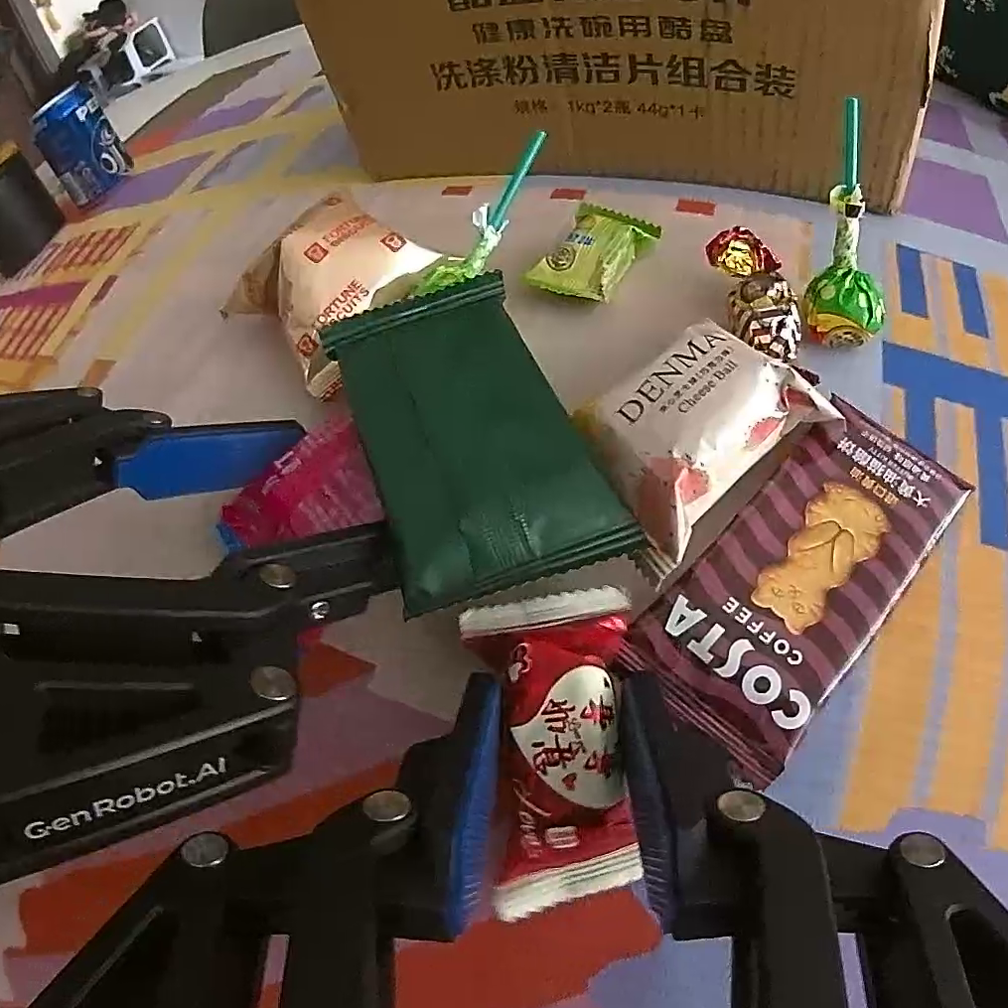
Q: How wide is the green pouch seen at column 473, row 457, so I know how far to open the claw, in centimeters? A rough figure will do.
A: About 5 cm
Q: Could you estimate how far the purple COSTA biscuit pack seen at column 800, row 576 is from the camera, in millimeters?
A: About 123 mm
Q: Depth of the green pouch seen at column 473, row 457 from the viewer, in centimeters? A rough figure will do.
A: About 13 cm
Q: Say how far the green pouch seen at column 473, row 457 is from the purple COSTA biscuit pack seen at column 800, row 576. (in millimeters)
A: About 75 mm
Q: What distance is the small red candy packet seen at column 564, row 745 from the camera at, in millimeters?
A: About 106 mm
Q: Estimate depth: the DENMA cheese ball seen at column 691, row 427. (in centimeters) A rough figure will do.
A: About 12 cm
